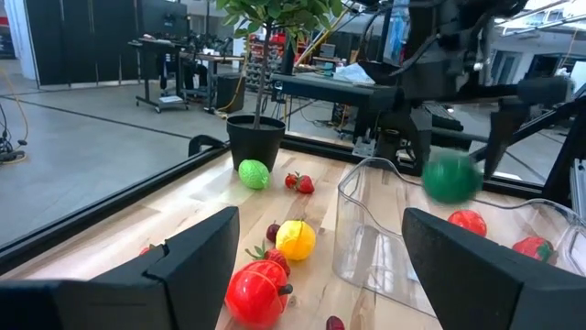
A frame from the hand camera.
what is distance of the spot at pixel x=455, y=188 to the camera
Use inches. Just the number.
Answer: 12.0
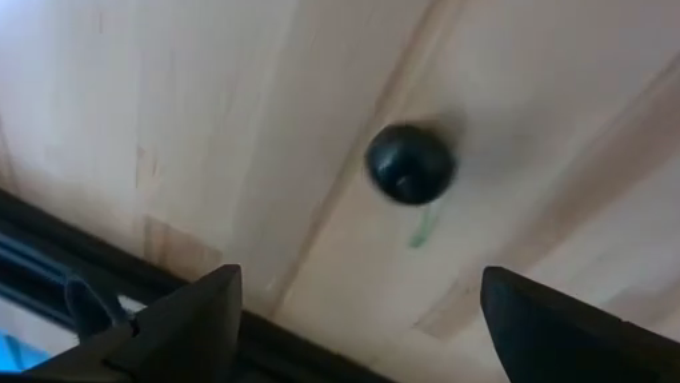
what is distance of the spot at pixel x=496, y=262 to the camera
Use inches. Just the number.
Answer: 6.0
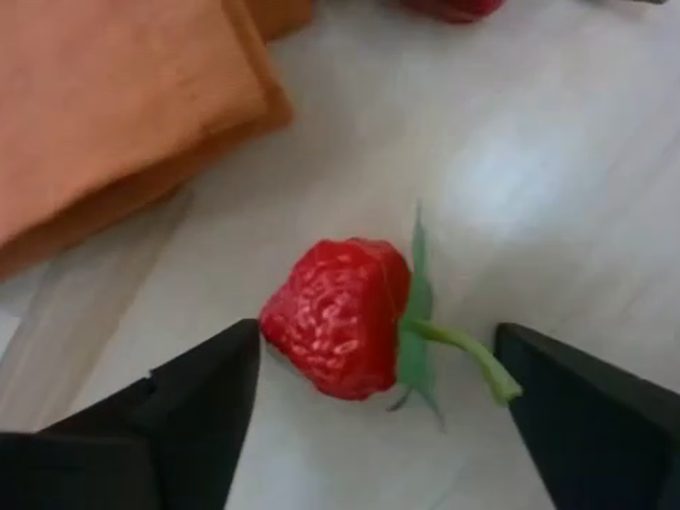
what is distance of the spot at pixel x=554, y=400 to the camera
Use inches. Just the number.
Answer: 3.2
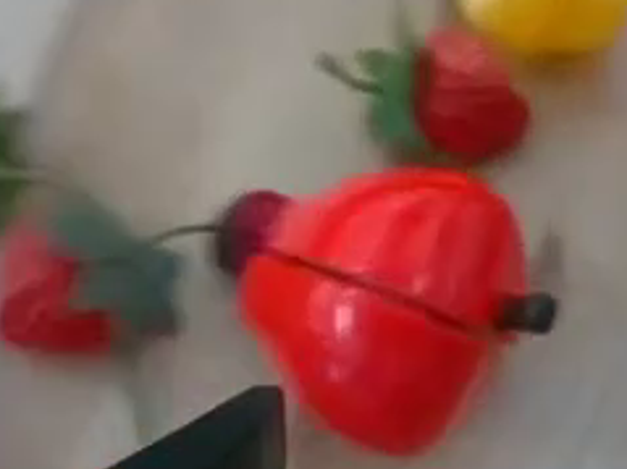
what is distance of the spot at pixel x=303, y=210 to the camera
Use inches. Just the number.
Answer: 7.1
